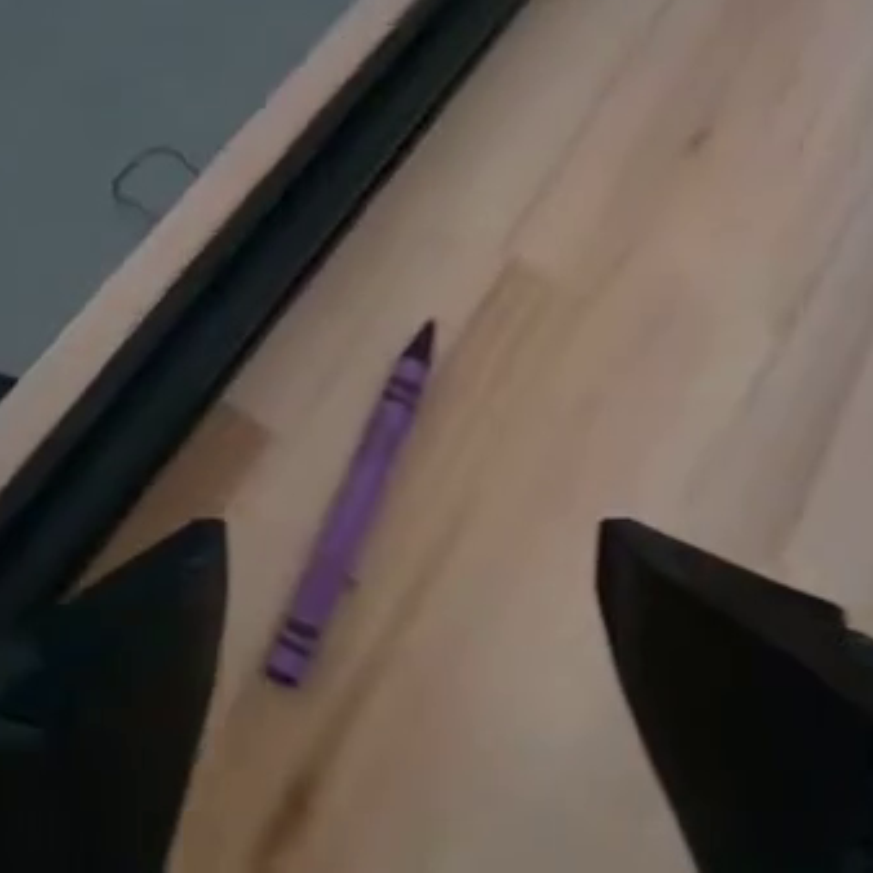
### How far ahead, along the approach direction, is the single purple crayon at (355, 499) from the gripper fingers? In metres, please. Round it. Number only.
0.07

### Estimate the distance between the fingertips and the dark rail at (298, 280). In metres, please. Round it. Number only.
0.11

### For alignment with the single purple crayon at (355, 499), what lateral step should the arm take? In metres, please. Round it.
left 0.01

